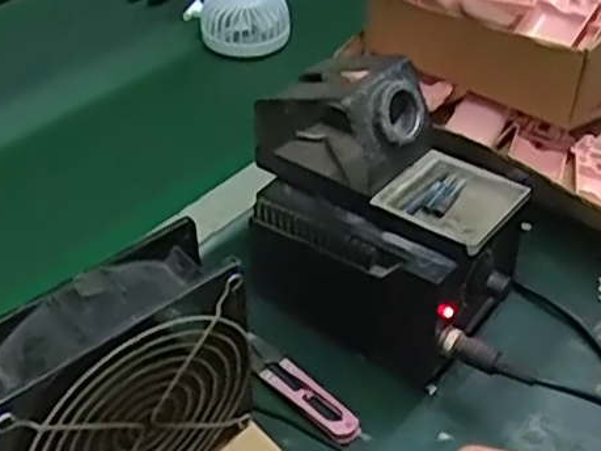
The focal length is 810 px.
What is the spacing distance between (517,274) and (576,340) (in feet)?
0.22

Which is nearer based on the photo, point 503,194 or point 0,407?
point 0,407

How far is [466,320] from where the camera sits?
0.51 meters

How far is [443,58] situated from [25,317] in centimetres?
48.1

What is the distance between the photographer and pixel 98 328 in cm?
31.3

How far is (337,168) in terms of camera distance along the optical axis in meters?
0.52

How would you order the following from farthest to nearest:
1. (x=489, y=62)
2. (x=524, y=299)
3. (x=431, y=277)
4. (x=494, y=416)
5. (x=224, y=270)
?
(x=489, y=62)
(x=524, y=299)
(x=494, y=416)
(x=431, y=277)
(x=224, y=270)

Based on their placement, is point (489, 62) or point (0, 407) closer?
point (0, 407)

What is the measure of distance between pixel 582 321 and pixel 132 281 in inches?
13.09

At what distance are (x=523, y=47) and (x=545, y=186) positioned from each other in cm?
11.2

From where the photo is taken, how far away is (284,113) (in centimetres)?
55.2

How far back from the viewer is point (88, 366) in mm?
311

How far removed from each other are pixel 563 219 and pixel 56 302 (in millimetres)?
430

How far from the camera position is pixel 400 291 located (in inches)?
18.56

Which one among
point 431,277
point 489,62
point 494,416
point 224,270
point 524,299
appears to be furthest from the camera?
point 489,62

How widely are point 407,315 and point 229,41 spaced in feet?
1.44

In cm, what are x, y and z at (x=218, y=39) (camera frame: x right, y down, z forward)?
(-8.4, -18.9, 82.3)

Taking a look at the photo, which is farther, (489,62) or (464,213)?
(489,62)

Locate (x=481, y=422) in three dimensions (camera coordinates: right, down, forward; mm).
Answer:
(112, 123, 503)

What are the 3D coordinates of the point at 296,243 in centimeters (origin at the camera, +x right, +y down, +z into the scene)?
(-0.2, 1.1, 50.6)

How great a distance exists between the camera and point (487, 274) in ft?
1.63

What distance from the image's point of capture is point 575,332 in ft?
1.77

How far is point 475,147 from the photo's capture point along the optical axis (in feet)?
2.06
